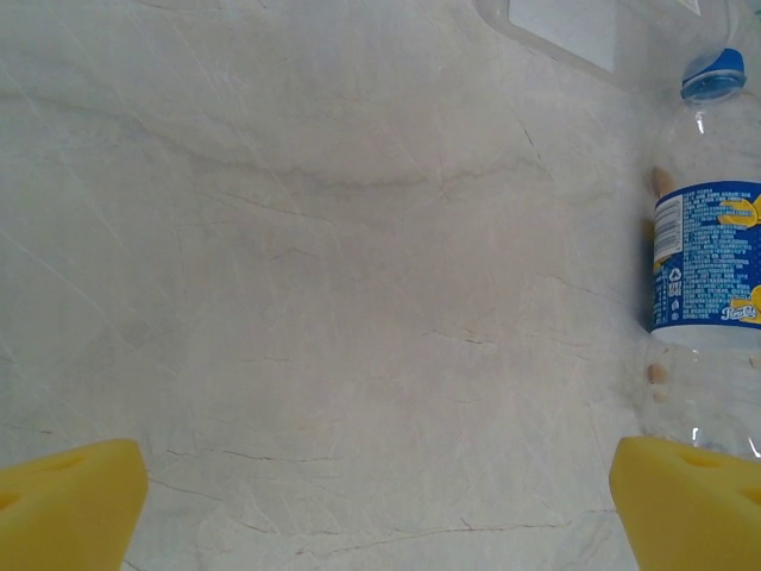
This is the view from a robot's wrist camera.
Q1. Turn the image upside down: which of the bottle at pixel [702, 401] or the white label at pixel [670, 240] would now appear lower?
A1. the white label

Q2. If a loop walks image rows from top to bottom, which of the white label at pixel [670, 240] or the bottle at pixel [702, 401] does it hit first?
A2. the white label

